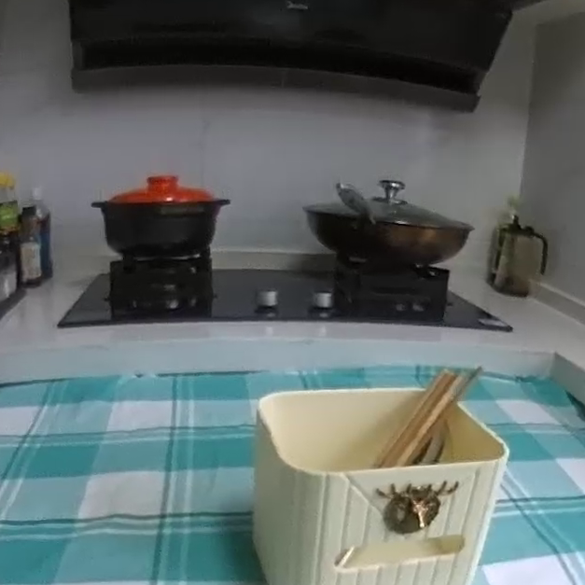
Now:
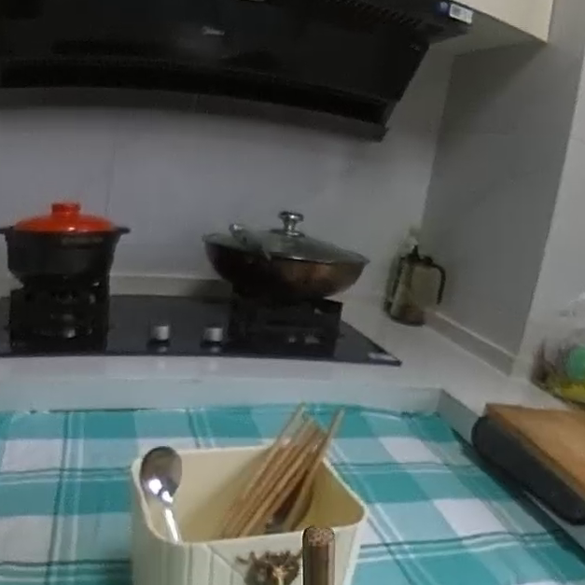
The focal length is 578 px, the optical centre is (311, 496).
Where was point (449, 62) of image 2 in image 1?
[533, 32]
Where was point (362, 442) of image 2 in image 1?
[480, 404]
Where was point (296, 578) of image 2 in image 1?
[435, 518]
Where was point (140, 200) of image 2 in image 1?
[235, 176]
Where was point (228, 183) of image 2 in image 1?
[323, 157]
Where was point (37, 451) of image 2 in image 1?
[146, 411]
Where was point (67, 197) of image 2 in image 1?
[163, 170]
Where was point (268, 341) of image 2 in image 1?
[376, 308]
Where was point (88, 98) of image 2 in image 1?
[175, 76]
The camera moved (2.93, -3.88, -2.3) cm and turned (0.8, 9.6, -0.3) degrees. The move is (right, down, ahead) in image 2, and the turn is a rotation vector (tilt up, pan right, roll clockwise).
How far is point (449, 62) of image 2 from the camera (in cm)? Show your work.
Same point in image 1: (533, 32)
Lens distortion: too large to triangulate
Depth ≈ 112.4 cm
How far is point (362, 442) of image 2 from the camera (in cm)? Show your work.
Same point in image 1: (480, 404)
Lens distortion: too large to triangulate
Depth ≈ 83.0 cm
